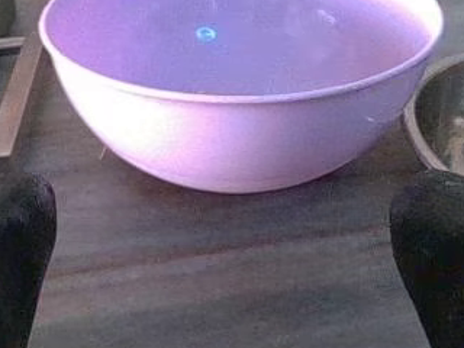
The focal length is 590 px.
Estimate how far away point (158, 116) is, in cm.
16.4
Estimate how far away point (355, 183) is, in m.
0.22
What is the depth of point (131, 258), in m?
0.19
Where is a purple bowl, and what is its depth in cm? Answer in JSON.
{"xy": [234, 64], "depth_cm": 25.3}
